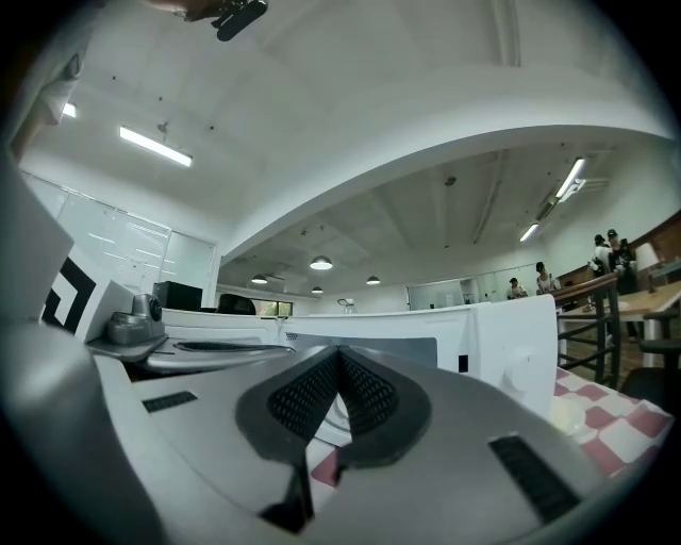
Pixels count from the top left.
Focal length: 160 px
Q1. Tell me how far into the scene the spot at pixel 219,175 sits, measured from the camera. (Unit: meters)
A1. 2.066

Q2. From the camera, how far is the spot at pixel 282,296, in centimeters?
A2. 546.9

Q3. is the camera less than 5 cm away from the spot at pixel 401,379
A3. no

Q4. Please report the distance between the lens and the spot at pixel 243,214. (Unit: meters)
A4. 2.684

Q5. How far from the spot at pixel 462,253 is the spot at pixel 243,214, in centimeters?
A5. 553.7

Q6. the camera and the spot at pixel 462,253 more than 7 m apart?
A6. no

